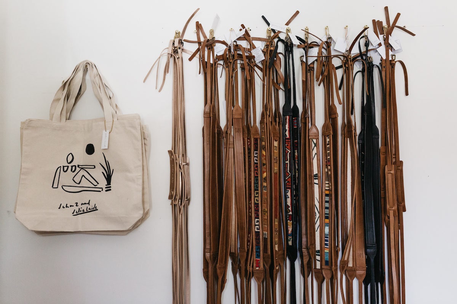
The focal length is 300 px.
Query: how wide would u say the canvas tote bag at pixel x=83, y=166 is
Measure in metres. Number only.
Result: 0.392
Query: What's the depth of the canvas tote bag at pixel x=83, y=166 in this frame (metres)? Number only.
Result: 0.951
